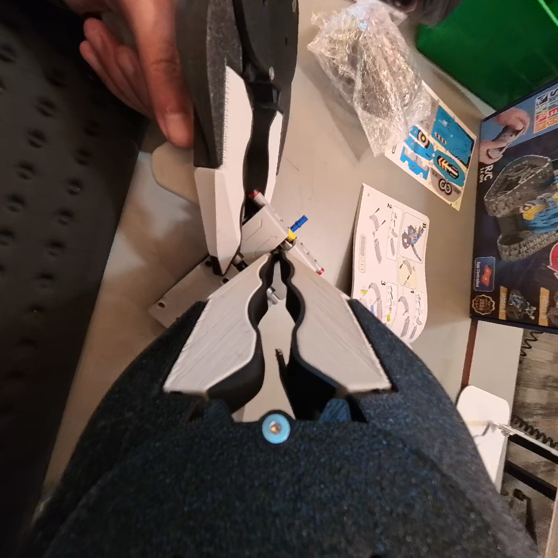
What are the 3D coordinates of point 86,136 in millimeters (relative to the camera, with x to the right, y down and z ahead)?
(-130, -97, 158)

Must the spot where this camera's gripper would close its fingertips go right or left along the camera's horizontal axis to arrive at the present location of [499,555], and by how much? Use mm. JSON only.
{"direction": "right", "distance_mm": 35}

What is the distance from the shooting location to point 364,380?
0.065 metres

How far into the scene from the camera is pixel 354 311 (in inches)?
3.52

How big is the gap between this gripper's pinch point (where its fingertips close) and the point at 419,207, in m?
0.276

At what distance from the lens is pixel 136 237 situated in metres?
0.189

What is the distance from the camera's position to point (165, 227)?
0.198 m

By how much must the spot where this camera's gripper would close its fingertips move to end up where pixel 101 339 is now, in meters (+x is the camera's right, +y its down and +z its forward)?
(-0.136, 0.062, 0.028)

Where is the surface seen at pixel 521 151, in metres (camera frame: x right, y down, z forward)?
(0.340, -0.178, 0.328)

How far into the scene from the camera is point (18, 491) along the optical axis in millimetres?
153

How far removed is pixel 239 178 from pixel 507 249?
0.408 metres

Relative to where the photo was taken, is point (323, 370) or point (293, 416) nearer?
point (323, 370)

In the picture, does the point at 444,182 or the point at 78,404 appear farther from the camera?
the point at 444,182

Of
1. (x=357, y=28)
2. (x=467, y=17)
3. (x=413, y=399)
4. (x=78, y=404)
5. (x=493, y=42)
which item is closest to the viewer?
(x=413, y=399)

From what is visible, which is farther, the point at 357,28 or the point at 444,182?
the point at 444,182

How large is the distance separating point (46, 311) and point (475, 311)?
1.690 feet

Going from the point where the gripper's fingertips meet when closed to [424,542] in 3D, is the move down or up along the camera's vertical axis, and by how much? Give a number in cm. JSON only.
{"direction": "down", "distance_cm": 5.7}

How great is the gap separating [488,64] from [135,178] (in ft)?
1.542

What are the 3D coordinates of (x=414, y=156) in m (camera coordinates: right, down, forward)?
(0.186, -0.168, 0.320)

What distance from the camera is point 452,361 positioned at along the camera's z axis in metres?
0.364

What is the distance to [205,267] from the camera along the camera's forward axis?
0.531ft

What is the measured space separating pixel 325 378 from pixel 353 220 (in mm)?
248

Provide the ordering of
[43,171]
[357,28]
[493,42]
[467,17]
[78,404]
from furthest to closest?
[493,42] → [467,17] → [357,28] → [78,404] → [43,171]

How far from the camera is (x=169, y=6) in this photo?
10.1cm

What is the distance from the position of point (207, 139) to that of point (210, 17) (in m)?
0.039

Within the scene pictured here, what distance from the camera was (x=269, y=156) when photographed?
15.5cm

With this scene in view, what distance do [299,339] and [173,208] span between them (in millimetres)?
175
